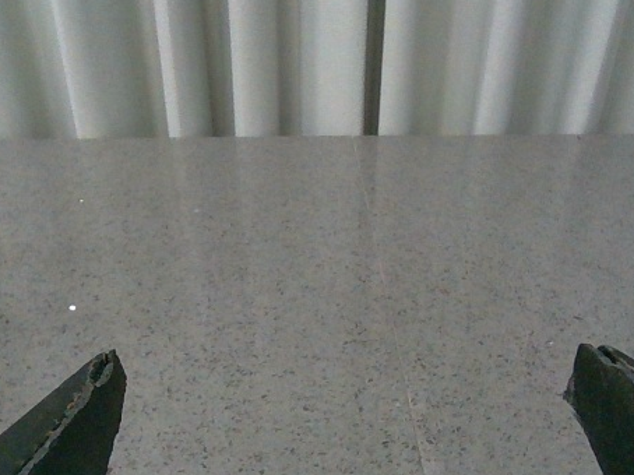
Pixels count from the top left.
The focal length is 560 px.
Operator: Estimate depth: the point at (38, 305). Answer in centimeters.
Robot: 37.9 centimeters
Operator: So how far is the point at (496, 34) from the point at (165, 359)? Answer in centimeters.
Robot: 53.8 centimeters
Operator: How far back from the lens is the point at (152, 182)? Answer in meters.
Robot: 0.563 meters
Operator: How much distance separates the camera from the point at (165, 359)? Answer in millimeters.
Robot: 334 millimeters
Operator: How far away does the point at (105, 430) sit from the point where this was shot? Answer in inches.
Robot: 3.5 inches
